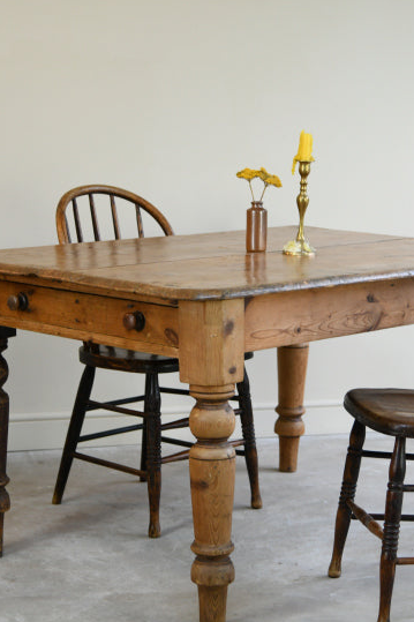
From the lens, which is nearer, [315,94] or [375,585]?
[375,585]

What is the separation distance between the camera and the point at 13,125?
3.81m

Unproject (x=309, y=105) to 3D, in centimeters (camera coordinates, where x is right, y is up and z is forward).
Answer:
(39, 78, 408)

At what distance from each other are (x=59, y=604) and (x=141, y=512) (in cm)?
70

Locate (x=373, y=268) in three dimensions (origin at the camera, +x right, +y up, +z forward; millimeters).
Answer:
(401, 103, 2605)

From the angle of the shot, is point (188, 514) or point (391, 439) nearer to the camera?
point (188, 514)

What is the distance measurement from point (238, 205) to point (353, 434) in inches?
63.3

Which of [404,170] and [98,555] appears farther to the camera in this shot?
[404,170]

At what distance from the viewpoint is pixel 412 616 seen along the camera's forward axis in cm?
249

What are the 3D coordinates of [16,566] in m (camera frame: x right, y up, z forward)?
(-0.48, -0.65, 2.82)

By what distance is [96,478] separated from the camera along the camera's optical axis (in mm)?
3605

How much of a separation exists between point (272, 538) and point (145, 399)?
1.69 ft

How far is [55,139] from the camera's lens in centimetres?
385

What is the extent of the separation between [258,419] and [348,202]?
90 cm

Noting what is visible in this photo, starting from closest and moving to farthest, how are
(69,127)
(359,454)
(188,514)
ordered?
1. (359,454)
2. (188,514)
3. (69,127)

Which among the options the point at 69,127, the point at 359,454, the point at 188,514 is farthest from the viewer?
the point at 69,127

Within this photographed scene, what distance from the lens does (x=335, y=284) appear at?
7.98ft

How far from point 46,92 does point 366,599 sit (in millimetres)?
2121

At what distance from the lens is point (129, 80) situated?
3889mm

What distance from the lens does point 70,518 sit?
3.19 m

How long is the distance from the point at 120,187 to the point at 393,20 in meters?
1.26

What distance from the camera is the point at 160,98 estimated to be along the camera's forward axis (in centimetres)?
393

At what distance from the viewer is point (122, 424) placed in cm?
407
